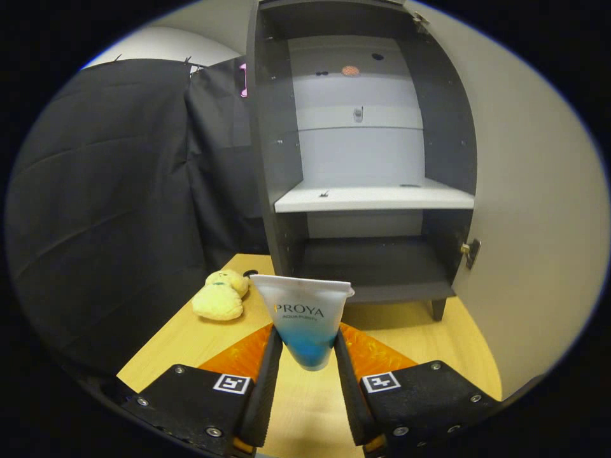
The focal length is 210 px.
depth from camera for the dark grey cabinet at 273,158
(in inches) Approximately 12.6 in
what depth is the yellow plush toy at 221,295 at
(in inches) Approximately 17.6 in
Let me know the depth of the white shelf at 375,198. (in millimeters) Approximately 307 mm
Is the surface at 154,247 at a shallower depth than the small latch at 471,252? No
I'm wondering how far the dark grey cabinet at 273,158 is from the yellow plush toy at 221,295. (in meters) Approximately 0.369 m
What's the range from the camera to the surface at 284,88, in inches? Approximately 14.9 in
